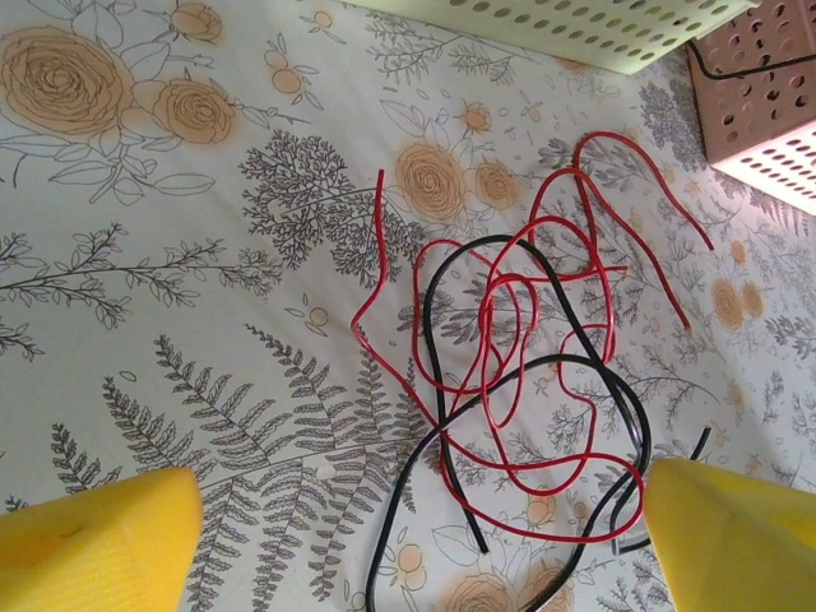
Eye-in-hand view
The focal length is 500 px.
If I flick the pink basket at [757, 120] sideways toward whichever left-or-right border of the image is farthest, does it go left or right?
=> left
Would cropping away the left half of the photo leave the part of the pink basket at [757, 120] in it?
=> yes
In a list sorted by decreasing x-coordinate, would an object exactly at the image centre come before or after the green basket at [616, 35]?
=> after
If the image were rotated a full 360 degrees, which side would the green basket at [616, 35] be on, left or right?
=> right
